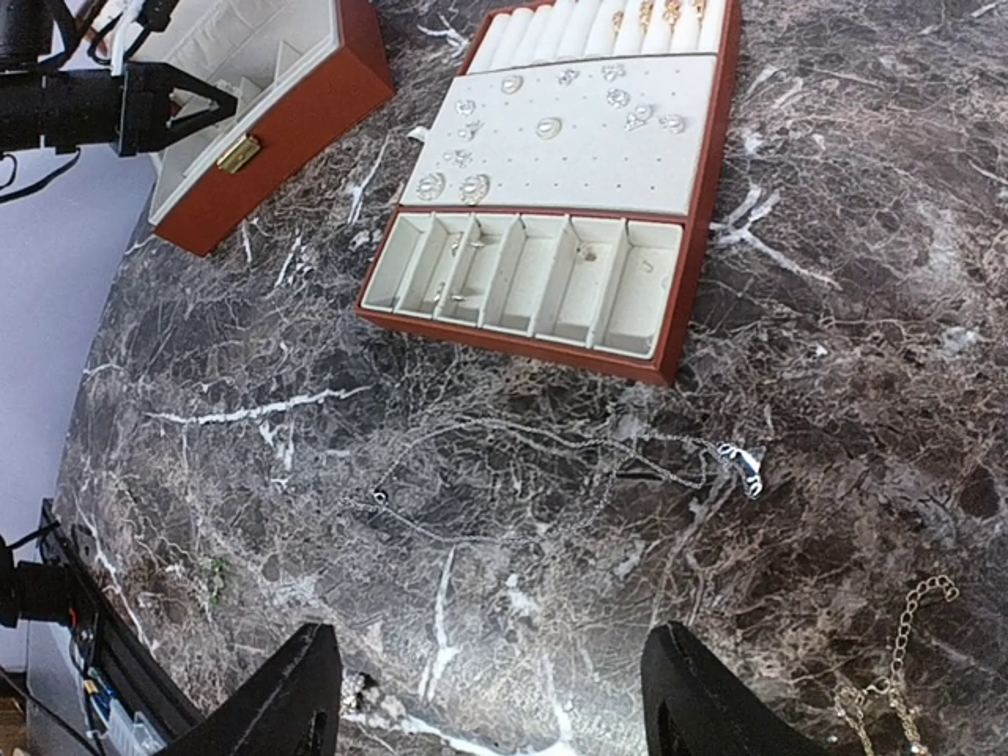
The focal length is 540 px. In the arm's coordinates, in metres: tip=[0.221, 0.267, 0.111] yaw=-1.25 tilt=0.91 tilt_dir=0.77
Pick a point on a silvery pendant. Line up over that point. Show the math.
Silvery pendant: at (748, 462)
Where the gripper would land: (631, 607)
Offset right in the image ≈ 0.046 m
Offset up in the image ≈ 0.048 m
Image right, in the arm's axes = (cos(yaw), sin(yaw)) = (cos(-1.25), sin(-1.25)) = (0.315, -0.949)
Image up, in the arm's axes = (-sin(yaw), cos(yaw)) = (0.949, 0.315)
Move = offset right × image right + offset up × image up = 0.046 × (0.315, -0.949) + 0.048 × (0.949, 0.315) = (0.060, -0.029) m
Goal = tip + move = (0.221, 0.267) + (0.060, -0.029) = (0.281, 0.238) m
Length of the move = √(0.060² + (-0.029)²) = 0.067 m
Lined up before the move (within 0.02 m)? 0.067 ≥ 0.02, so no
